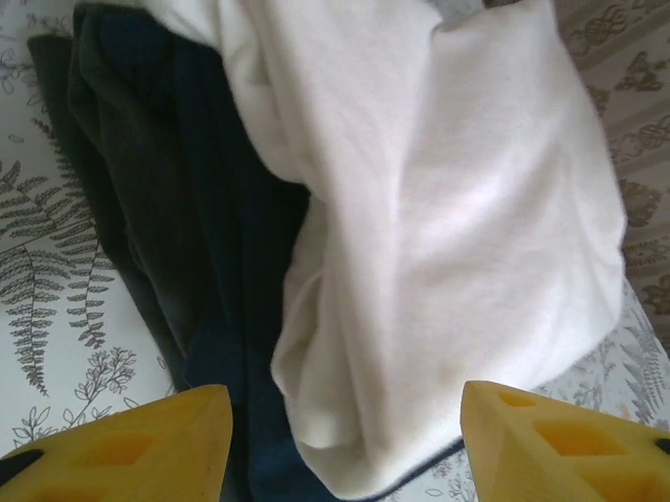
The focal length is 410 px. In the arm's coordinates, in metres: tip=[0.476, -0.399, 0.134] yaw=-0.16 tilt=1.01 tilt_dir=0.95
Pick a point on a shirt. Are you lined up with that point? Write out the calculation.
Shirt: at (450, 209)
Spot straight below the gripper: (281, 406)
Error right in the picture: about 0.049 m
Error up in the picture: about 0.067 m
Picture right, in the arm's axes = (cos(yaw), sin(yaw)) = (cos(-0.16), sin(-0.16)) = (0.987, -0.159)
Picture up, in the arm's axes = (-sin(yaw), cos(yaw)) = (0.159, 0.987)
Move = error right * picture right + error up * picture up = 0.049 * (0.987, -0.159) + 0.067 * (0.159, 0.987) = (0.059, 0.058) m
Goal = tip + move = (0.476, -0.399) + (0.059, 0.058) = (0.535, -0.341) m
Distance to move = sqrt(0.059^2 + 0.058^2) = 0.083 m
Lined up (within 0.02 m)? 0.083 >= 0.02, so no
